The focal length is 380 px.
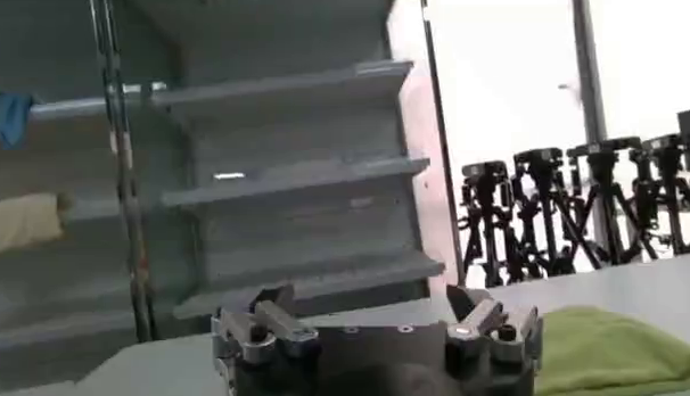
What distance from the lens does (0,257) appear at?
4.830 ft

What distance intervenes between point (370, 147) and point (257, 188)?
60.2cm

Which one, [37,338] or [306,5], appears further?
[306,5]

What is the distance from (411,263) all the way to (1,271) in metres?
1.585

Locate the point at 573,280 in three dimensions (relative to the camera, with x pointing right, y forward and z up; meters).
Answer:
(0.434, 0.705, -0.157)

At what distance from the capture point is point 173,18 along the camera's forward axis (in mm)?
1463

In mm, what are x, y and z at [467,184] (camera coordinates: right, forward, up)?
(499, 1526, 53)

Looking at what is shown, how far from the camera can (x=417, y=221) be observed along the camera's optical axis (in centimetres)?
161.9

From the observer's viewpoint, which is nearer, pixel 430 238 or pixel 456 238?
pixel 456 238

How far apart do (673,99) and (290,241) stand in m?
2.148

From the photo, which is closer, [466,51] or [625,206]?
[625,206]

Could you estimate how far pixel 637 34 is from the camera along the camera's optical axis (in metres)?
1.969

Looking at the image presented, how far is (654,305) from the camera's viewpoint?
0.543 metres

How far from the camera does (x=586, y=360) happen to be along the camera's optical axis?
0.399 meters

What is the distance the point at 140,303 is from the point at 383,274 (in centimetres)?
73.5

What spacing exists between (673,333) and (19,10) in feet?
7.118

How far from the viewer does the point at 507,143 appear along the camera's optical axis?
1886mm

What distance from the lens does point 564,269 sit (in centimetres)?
145.9

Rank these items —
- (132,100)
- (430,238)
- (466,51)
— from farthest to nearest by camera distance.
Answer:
(466,51), (430,238), (132,100)

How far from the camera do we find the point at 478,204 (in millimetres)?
1435

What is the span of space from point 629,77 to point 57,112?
2.558 m

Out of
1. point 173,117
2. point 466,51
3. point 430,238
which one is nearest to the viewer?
point 173,117

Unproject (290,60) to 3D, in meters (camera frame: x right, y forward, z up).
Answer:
(-0.234, 1.632, 0.594)
